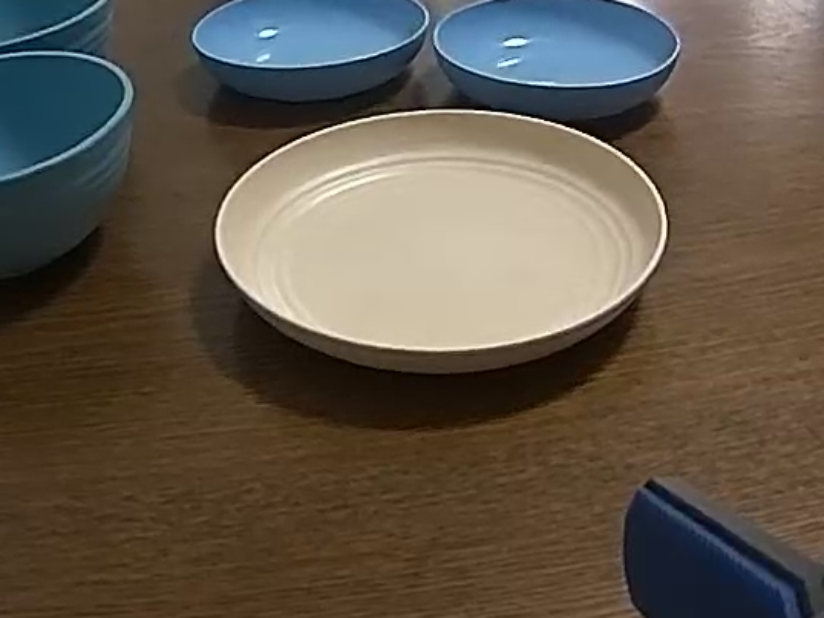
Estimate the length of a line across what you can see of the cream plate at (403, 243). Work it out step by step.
Actual span ≈ 19.3 cm
Opposite edges: (215, 241), (663, 241)
Apparent span = 663 - 215 = 448 px
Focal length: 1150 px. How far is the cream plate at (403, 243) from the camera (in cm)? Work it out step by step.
Distance from the camera = focal length * actual span / apparent span = 1150 * 19.3 / 448 = 49.5 cm
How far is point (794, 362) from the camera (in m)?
0.420
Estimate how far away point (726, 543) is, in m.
0.109
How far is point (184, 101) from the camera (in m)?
0.685
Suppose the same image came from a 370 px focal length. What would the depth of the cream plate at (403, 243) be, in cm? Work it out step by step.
Distance from the camera = focal length * actual span / apparent span = 370 * 19.3 / 448 = 15.9 cm
